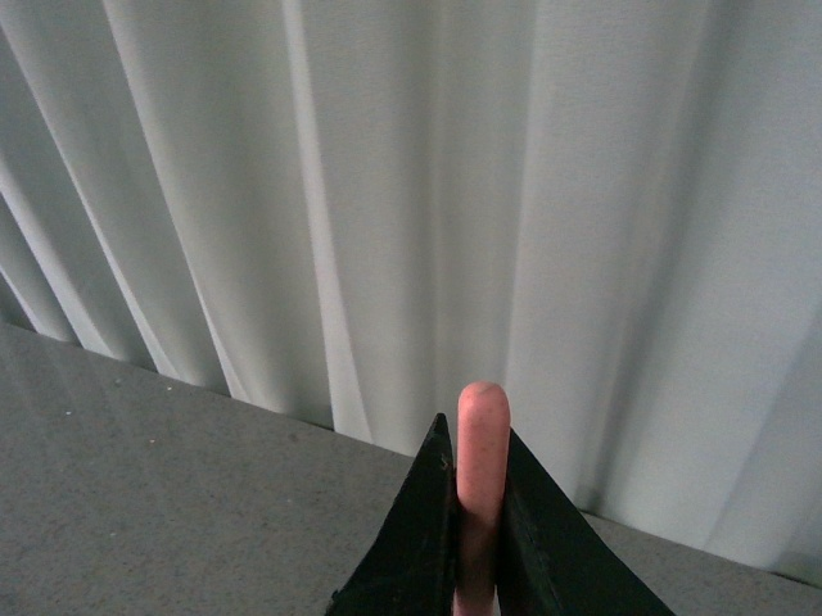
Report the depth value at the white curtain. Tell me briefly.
The white curtain sits 40.2 cm from the camera.
